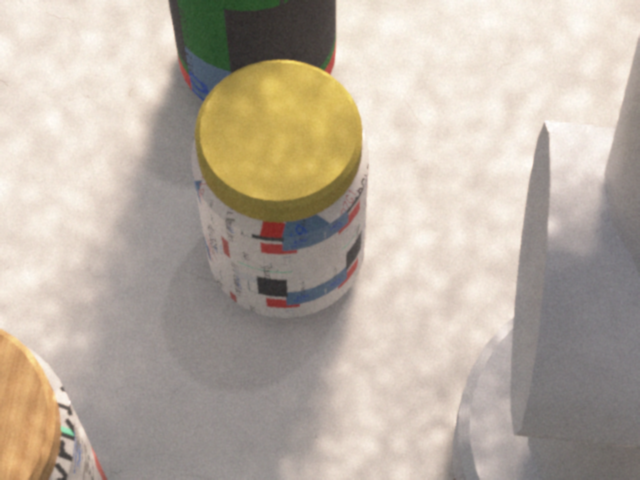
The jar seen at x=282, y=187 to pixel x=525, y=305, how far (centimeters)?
About 11.3 centimeters
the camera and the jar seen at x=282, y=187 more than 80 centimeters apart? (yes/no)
No
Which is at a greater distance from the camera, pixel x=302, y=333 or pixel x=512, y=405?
Pixel x=302, y=333
